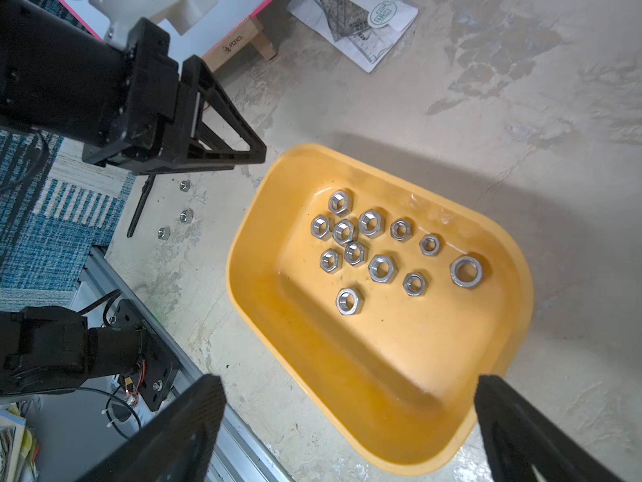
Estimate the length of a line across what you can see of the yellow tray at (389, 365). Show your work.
Actual size ≈ 16.3 cm
Opposite edges: (317, 405), (428, 191)
Apparent size = sqrt((428 - 317)^2 + (405 - 191)^2) = 241 px
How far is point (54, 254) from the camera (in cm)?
55.5
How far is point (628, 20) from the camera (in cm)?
20.8
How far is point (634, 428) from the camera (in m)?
0.17
